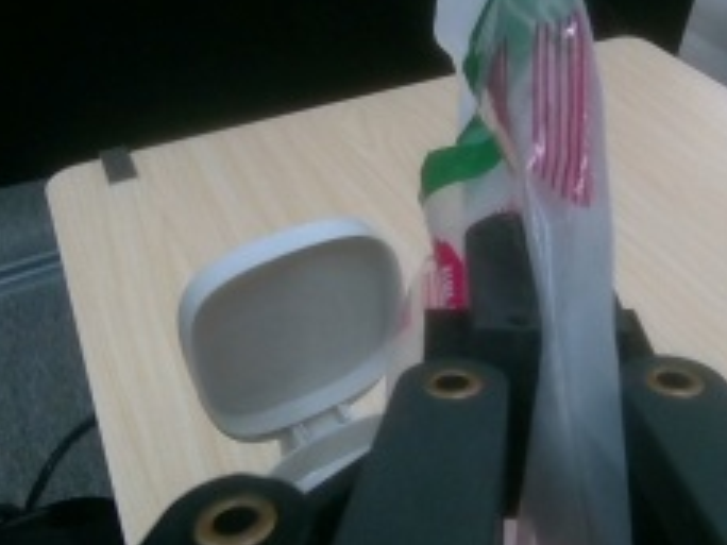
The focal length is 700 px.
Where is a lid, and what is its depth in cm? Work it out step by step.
Pixel: (288, 307)
Opposite edges: (188, 368), (398, 284)
Span in the image = √((398 − 188)² + (368 − 284)²) = 226 px
Real span ≈ 7.3 cm
Depth = focal length × real span ÷ span in the image = 700 × 7.3 ÷ 226 = 22.6 cm
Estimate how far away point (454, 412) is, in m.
0.068
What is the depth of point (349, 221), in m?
0.221
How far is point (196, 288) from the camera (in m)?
0.199
